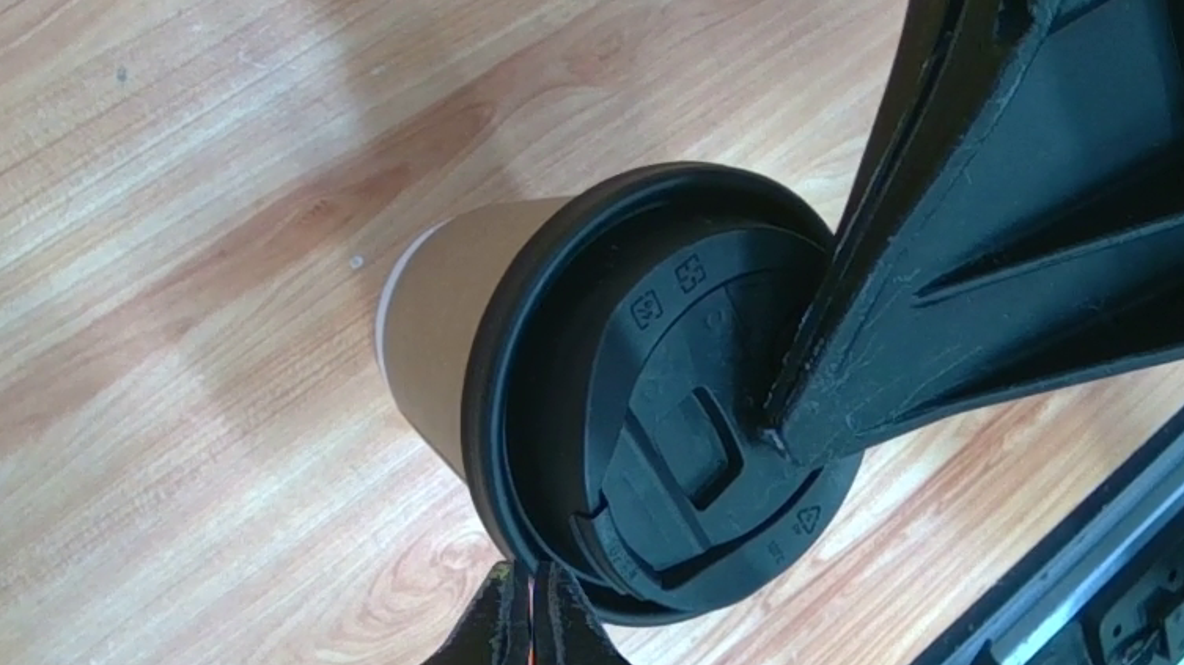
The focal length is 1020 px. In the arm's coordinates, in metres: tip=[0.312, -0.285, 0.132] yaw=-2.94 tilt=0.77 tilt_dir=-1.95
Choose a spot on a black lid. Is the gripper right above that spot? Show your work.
Black lid: pixel (629, 481)
Spot straight below the gripper: (301, 427)
Offset right in the image ≈ 0.027 m
Offset up in the image ≈ 0.009 m (measured parallel to the ground, though from here the point appears below the landing spot)
Image right, in the arm's axes = (cos(yaw), sin(yaw)) = (cos(-2.94), sin(-2.94)) = (-0.980, -0.200)
Image up, in the arm's axes = (-sin(yaw), cos(yaw)) = (0.200, -0.980)
Move = offset right × image right + offset up × image up = 0.027 × (-0.980, -0.200) + 0.009 × (0.200, -0.980) = (-0.025, -0.014) m
Target = tip + move = (0.312, -0.285) + (-0.025, -0.014) = (0.287, -0.299) m
Distance to move = √((-0.025)² + (-0.014)²) = 0.029 m
Lined up (within 0.02 m)? 0.029 ≥ 0.02, so no
